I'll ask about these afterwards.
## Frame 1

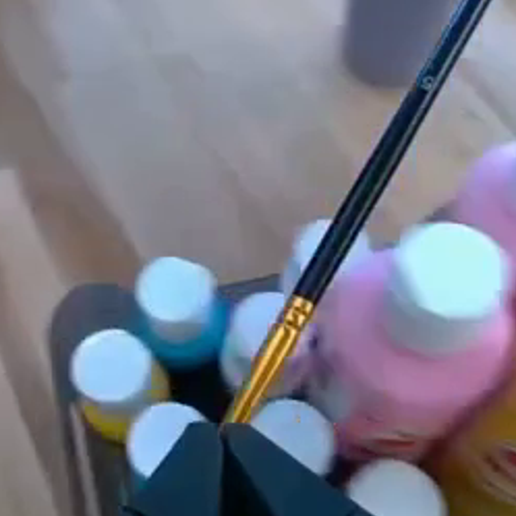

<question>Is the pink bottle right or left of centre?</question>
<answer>Right.</answer>
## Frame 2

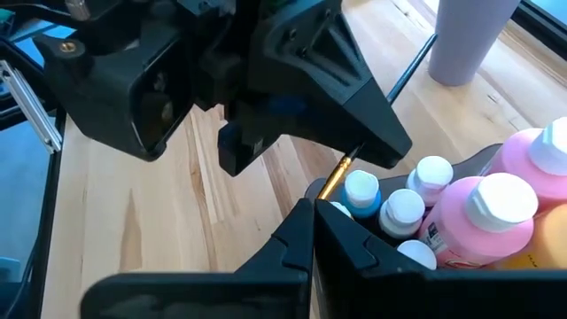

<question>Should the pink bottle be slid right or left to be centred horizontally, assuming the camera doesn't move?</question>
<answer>Left.</answer>
